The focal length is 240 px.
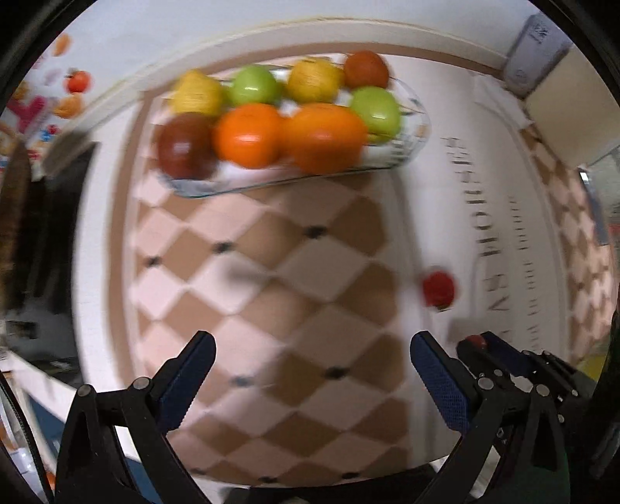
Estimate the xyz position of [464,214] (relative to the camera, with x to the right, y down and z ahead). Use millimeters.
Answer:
(151, -48, 197)

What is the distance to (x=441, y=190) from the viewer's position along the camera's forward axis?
0.202m

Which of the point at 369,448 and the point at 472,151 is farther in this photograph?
the point at 472,151

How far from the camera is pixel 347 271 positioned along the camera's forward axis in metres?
0.194

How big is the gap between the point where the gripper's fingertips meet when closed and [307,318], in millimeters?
60

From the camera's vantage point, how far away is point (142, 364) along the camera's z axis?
7.38 inches

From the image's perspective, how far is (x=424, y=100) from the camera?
22.1cm

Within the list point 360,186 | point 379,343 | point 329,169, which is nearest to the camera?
point 329,169

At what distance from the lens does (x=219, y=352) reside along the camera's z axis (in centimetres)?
18.8

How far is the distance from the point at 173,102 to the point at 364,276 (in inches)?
9.64

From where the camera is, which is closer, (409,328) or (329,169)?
(329,169)

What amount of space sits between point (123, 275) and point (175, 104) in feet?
0.614

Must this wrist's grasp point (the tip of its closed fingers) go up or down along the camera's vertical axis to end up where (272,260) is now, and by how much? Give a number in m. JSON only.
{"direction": "up", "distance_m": 0.037}

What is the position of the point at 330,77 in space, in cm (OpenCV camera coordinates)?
(1.8, -17.0, 16.9)

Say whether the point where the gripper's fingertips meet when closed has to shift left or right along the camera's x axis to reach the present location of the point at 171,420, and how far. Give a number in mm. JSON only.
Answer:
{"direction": "left", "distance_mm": 49}

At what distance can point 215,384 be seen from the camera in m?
0.183

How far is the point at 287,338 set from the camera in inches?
7.40

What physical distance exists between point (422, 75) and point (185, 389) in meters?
0.406

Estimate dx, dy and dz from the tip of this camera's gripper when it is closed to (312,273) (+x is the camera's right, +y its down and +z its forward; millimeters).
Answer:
(1, -26, 65)

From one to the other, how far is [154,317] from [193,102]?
0.690 feet

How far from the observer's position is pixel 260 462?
0.553ft

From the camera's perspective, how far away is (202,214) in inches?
8.18

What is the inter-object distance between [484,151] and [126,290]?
446 millimetres

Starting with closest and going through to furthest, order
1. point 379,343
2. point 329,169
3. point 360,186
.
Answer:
point 329,169 < point 379,343 < point 360,186

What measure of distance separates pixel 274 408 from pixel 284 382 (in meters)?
0.029

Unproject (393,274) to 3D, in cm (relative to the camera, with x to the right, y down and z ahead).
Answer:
(6.9, 1.0, 19.2)
